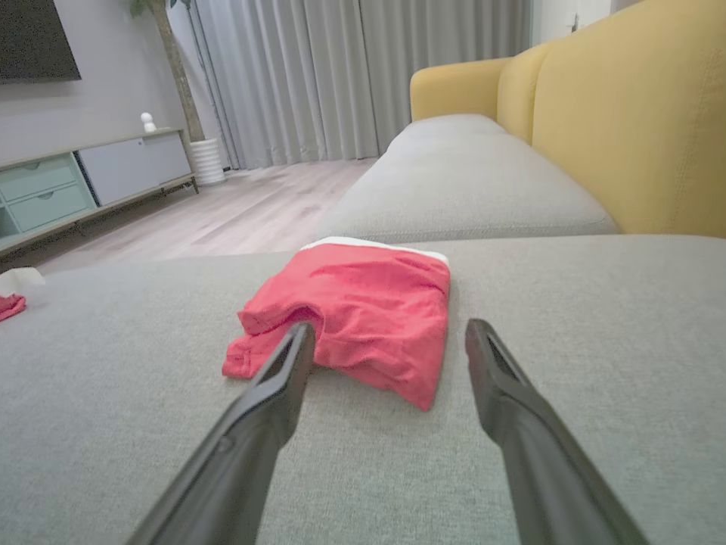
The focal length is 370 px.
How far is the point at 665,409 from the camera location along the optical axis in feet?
0.641

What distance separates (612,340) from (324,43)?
152.64 inches

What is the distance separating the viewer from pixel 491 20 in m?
3.145

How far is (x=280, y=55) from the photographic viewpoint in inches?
142.71

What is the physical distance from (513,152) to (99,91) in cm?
294.9

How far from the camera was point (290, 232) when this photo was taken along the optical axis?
1884 millimetres

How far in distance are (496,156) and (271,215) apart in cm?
151.6

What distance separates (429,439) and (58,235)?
2.968 meters

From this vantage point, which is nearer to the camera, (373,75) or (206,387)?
(206,387)

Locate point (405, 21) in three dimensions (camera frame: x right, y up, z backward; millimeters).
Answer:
(366, 2125, -3276)

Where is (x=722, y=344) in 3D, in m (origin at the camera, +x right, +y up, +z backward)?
(0.248, -0.048, -0.233)

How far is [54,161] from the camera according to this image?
6.679 feet

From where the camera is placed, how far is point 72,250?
212.8 cm

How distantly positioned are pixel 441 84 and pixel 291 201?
1.301m

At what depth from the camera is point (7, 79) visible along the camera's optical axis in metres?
2.070

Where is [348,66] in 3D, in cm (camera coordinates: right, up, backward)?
(-12.8, 185.1, -349.5)

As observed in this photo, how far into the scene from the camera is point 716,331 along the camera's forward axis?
0.803 ft

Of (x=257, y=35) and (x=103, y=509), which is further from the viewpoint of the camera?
(x=257, y=35)

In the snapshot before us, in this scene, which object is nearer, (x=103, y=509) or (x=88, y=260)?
(x=103, y=509)

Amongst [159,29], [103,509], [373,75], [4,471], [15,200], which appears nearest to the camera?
[103,509]

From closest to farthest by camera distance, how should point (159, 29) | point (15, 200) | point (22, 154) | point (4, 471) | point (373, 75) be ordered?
point (4, 471)
point (15, 200)
point (22, 154)
point (159, 29)
point (373, 75)

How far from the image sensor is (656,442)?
0.179m

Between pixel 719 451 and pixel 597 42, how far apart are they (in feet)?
3.118
